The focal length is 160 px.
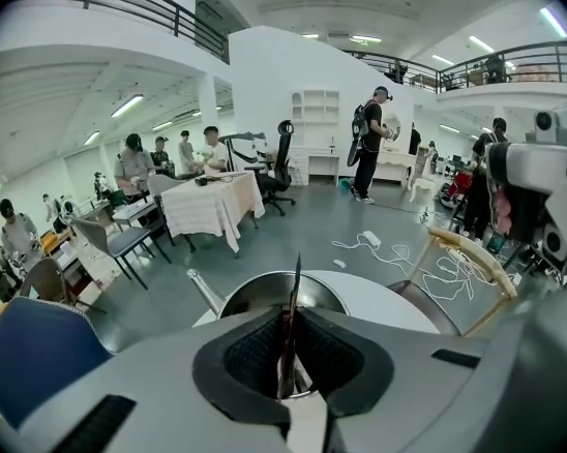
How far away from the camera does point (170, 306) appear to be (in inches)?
42.34

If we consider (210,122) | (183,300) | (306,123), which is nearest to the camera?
(183,300)

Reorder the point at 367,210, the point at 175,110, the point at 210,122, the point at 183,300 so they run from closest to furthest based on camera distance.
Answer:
the point at 183,300, the point at 367,210, the point at 210,122, the point at 175,110

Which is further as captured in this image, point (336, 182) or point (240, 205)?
point (336, 182)

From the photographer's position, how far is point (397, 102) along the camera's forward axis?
262.0 cm

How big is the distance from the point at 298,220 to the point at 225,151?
1.620 m

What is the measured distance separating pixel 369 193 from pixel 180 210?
3135 mm

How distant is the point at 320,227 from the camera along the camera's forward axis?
6.408 feet

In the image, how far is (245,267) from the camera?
1.435m

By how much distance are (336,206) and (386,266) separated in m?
1.357

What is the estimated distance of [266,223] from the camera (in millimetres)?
2110

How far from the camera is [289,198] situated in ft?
9.247

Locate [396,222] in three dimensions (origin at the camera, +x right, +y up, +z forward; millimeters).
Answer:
(1587, 59, 1897)

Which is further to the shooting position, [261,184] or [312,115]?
[312,115]

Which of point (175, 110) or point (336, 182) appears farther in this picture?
point (175, 110)

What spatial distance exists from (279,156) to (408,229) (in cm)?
194.3

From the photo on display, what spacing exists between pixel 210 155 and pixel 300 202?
161.2 cm

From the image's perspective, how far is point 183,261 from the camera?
1551mm

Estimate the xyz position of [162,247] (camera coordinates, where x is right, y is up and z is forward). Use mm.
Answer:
(-1621, -275, 1799)

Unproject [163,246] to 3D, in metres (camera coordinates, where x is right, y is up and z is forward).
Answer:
(-1.618, -0.263, 1.818)

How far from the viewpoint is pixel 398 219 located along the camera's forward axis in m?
1.954

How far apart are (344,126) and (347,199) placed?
1811 mm

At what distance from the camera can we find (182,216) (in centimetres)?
130.1
